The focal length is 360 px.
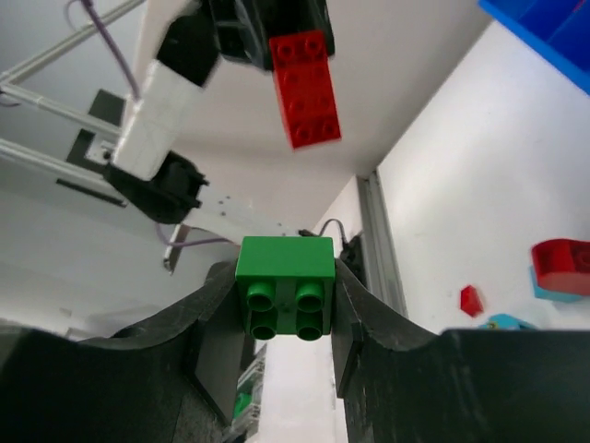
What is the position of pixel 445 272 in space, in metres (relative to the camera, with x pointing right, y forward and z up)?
(0.193, 0.489, -0.073)

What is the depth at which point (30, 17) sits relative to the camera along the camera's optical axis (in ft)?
6.806

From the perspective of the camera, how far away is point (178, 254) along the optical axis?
1.161 m

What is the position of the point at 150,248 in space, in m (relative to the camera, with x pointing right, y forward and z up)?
(-1.323, 3.130, -0.259)

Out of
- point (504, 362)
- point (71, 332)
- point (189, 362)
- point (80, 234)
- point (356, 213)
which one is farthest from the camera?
point (80, 234)

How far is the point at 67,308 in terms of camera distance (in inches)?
112.48

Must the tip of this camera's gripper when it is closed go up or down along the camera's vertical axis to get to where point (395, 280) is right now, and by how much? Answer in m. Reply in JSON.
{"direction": "down", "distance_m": 0.081}

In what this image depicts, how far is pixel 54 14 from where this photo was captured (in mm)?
2052

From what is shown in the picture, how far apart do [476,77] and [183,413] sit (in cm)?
65.9

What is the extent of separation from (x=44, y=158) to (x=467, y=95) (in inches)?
37.28

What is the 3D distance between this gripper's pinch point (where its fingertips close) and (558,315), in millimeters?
312

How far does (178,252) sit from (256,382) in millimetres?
468

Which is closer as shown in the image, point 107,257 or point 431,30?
point 431,30

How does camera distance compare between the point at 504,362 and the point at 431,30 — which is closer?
the point at 504,362

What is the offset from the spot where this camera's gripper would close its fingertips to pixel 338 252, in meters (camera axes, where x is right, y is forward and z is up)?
(0.085, 0.660, -0.056)

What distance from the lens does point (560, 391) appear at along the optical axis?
3.0cm

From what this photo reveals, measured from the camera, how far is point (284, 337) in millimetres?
944

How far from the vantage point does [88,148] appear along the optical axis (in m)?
1.070

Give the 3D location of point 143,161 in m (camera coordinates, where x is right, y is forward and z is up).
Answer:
(-0.211, 0.476, 0.075)

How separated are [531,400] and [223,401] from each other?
87 mm

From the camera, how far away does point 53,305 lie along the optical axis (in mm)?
2832

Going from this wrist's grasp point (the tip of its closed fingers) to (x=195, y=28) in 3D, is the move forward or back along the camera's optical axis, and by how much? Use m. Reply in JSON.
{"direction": "forward", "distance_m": 0.189}

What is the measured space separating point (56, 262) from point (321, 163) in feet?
9.592

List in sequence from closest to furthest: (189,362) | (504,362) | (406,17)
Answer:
1. (504,362)
2. (189,362)
3. (406,17)

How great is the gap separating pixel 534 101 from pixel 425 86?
0.968 feet

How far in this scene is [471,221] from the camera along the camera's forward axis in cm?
47.9

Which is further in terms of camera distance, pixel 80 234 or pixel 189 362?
pixel 80 234
